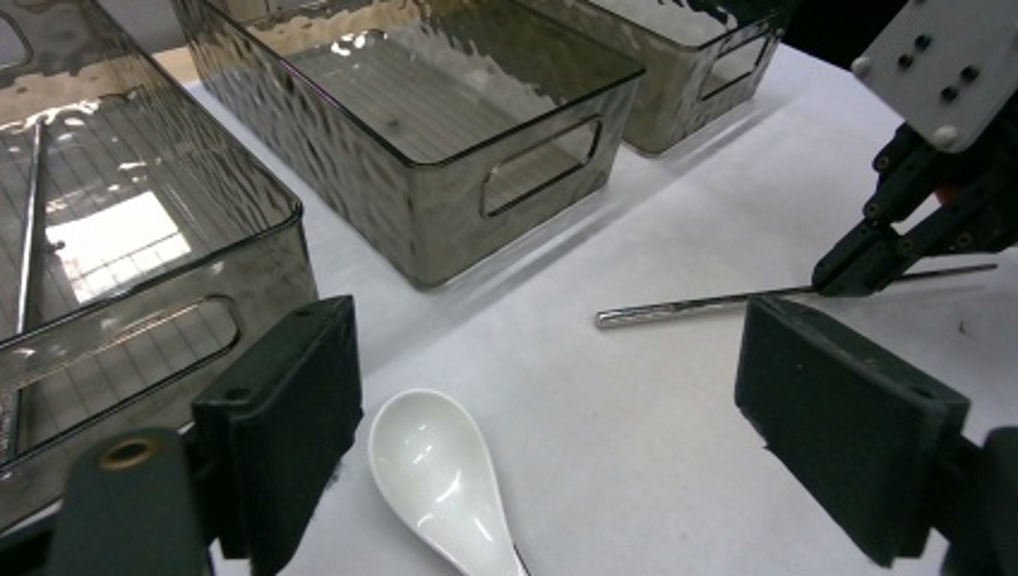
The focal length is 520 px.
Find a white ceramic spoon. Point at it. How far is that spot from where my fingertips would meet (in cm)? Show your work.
Where the fingertips would meet: pixel (553, 322), depth: about 11.4 cm
White ceramic spoon: pixel (435, 471), depth: about 20.1 cm
Ahead = object depth - fingertip depth = 20.1 - 11.4 = 8.7 cm
Right of the fingertips: about -3.8 cm
Down from the fingertips: about 6.3 cm
Distance = sqrt(ahead^2 + right^2 + down^2) = sqrt(8.7^2 + (-3.8)^2 + 6.3^2) = 11.4 cm
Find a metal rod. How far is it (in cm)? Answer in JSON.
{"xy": [32, 217], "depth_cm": 26.1}
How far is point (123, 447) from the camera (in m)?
0.06
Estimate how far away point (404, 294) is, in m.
0.26
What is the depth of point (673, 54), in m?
0.30
